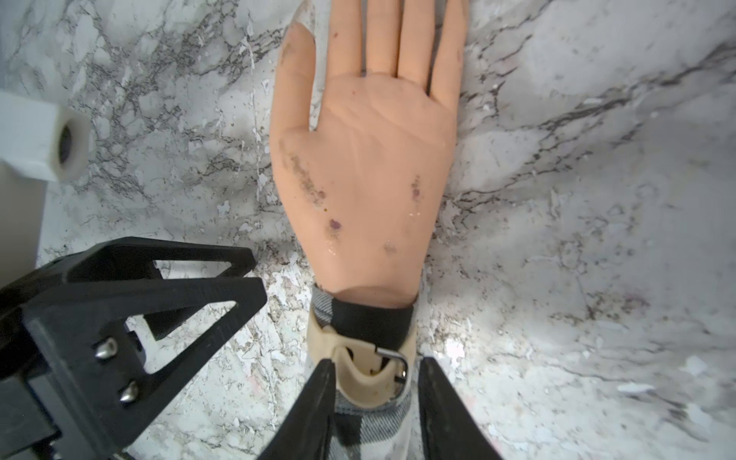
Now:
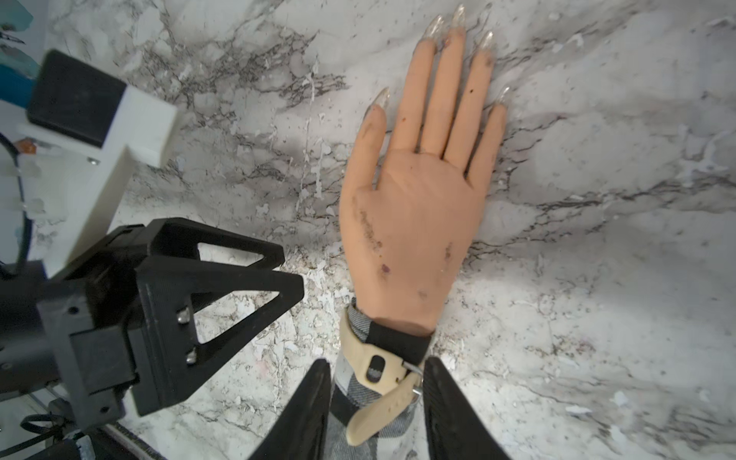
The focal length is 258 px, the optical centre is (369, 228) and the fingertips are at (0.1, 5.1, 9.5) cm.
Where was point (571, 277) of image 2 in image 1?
[600, 211]
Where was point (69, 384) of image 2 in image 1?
out of view
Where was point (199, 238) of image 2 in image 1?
[150, 255]
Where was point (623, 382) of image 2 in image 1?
[697, 342]
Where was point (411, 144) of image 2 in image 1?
[353, 66]
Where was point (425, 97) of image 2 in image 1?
[360, 2]
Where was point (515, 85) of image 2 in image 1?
out of view
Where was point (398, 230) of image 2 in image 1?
[344, 172]
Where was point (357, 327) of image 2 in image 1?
[320, 309]
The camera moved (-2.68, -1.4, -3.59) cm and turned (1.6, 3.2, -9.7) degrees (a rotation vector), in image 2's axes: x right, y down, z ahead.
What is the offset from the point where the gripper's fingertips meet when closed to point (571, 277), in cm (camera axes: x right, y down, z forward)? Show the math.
In image 1: (600, 211)
Lens distortion: small, but non-square pixels can throw off triangulation
Depth ≈ 15.1 cm
Right of the camera ≈ 11.8 cm
Down from the camera ≈ 2.7 cm
Offset = (right, down, depth) − fingertips = (11.8, 2.7, 15.1) − (0.1, 5.1, 9.5) = (11.7, -2.4, 5.6) cm
Would closing now pinch that exact spot? no
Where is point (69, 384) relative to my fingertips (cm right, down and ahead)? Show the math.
In image 1: out of view, so can't triangulate
Depth ≈ 10.1 cm
Right of the camera ≈ -11.8 cm
Down from the camera ≈ 5.7 cm
Offset = (right, down, depth) − fingertips = (-11.8, 5.7, 10.1) − (0.1, 5.1, 9.5) = (-11.9, 0.6, 0.6) cm
Would closing now pinch that exact spot? no
